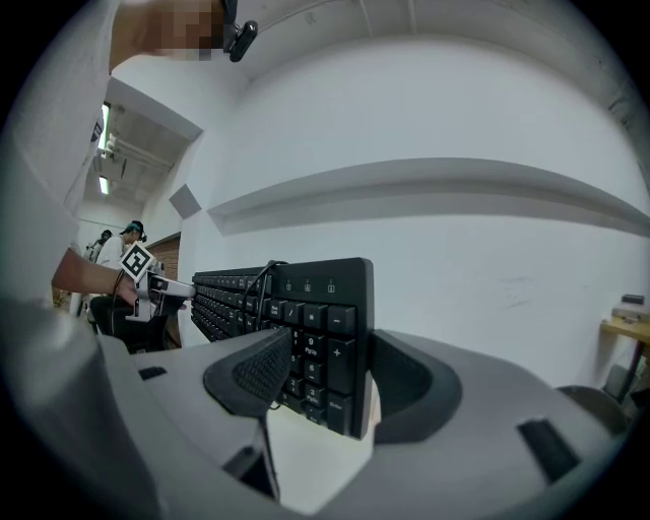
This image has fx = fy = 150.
**Is the spot at pixel (x=382, y=243) less than 100 centimetres out from the lens? Reply YES or NO.**
YES

**The spot at pixel (x=331, y=244) — depth in centimetres?**
66.6

**Give the 3D distance separating the spot at pixel (x=331, y=244) and the spot at pixel (x=382, y=243). Use centimetres.**
21.4

**Check the photo: how much farther is the spot at pixel (x=286, y=223) than the spot at pixel (x=315, y=343) in centimetres?**
66.8

**How far away does the spot at pixel (x=386, y=250) sit from the point where this was shot in centimetres?**
57.8

**Estimate the real-world distance between the spot at pixel (x=284, y=133) and the spot at pixel (x=315, y=343). Use centimetres.**
90.3

**depth of the spot at pixel (x=312, y=327)
Use centimetres.**
10.3

